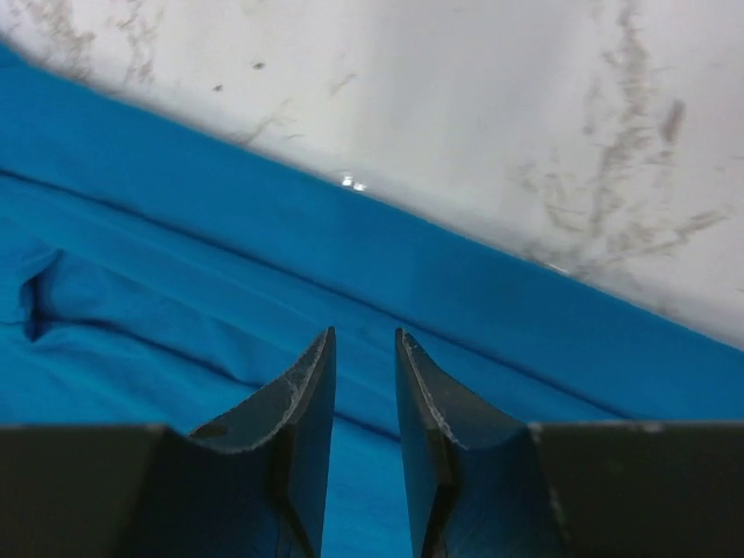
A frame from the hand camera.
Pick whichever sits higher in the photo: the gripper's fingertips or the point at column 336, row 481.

In the photo, the gripper's fingertips appear higher than the point at column 336, row 481.

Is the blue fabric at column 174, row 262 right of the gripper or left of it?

Left, judging by the image.

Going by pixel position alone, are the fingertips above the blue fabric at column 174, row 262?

No.

